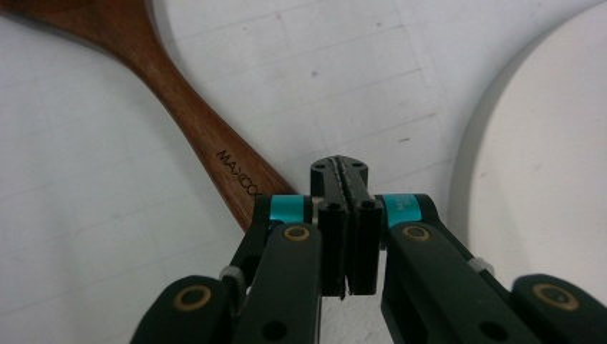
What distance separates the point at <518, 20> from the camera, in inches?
5.1 in
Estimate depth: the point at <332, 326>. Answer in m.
0.114 m
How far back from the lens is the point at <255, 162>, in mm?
105 mm
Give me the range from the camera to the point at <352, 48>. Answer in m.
0.124 m
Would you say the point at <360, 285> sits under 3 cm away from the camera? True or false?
false
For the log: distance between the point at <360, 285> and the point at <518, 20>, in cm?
13.3 cm
